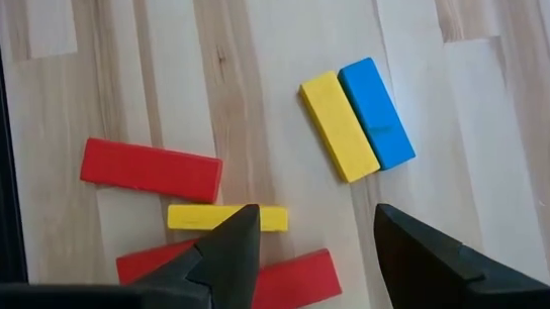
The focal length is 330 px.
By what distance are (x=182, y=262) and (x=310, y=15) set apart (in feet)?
0.71

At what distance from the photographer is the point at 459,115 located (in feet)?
0.77

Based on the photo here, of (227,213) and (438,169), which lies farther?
(438,169)

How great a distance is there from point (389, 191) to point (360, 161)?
0.115 ft

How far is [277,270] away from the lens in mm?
211

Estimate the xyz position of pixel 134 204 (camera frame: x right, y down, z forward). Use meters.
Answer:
(-0.097, 0.035, 0.229)

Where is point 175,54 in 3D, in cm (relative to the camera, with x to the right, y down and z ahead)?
(-7.1, -7.2, 23.9)

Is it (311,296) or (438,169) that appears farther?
(438,169)

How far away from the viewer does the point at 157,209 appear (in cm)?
22.9

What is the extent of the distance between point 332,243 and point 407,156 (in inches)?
3.12

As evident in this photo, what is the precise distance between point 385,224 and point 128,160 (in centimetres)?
18.0

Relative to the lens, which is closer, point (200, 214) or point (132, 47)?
point (200, 214)

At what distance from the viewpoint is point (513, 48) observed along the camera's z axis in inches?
9.35

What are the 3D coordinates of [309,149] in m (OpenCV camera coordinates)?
(0.025, -0.003, 0.232)

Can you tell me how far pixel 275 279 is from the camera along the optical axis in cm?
21.0

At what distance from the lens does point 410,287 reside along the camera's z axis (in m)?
0.08

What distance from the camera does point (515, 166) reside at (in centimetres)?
23.0

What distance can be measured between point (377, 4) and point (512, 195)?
0.17 meters

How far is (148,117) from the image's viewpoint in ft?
0.77

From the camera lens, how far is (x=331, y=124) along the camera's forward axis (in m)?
0.22

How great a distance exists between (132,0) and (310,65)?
0.452 feet
